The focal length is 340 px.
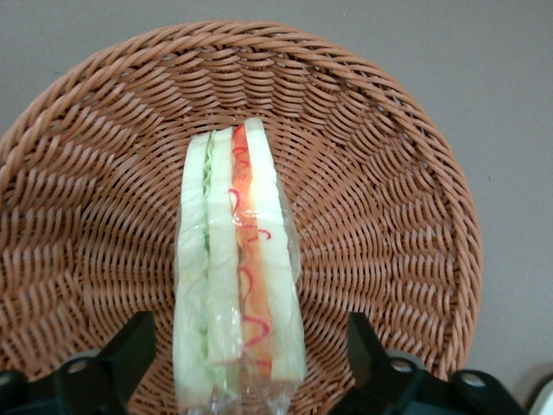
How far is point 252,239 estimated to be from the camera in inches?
5.38

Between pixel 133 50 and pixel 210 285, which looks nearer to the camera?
pixel 210 285

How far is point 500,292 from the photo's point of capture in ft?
0.881

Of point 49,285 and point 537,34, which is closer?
point 49,285

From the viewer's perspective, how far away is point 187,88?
0.665 ft

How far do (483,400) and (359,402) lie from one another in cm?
3.5

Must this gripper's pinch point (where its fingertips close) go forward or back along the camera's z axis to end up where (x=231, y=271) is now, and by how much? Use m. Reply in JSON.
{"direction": "back", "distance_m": 0.033}

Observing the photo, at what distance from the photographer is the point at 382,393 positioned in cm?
9.2

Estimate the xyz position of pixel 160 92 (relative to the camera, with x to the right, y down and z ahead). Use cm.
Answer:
(-7.1, -7.1, 19.9)

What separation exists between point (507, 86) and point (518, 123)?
0.029 m

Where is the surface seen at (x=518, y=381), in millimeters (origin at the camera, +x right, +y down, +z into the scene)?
(198, 140, 275)

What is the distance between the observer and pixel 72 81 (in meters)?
0.173

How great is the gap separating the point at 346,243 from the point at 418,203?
0.054 m

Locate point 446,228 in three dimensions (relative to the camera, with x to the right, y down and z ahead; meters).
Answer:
(0.102, 0.010, 0.203)

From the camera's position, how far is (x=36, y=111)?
0.173 meters

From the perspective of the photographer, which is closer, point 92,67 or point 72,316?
point 92,67

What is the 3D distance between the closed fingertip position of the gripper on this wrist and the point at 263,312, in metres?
0.042

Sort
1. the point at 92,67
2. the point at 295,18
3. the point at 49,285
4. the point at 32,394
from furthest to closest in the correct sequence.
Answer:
the point at 295,18, the point at 49,285, the point at 92,67, the point at 32,394

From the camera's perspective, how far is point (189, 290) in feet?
0.427

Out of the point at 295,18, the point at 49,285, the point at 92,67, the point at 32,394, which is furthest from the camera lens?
the point at 295,18

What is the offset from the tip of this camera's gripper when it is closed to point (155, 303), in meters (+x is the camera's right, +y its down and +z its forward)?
(-0.071, 0.009, 0.063)

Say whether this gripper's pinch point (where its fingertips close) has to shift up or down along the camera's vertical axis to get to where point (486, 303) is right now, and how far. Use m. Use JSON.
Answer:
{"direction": "down", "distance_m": 0.022}

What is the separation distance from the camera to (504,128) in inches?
10.20

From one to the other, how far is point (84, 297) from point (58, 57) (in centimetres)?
16.2

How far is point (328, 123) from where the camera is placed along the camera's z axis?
8.69 inches

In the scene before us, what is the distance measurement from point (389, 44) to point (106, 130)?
0.669ft

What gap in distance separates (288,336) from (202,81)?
0.505ft
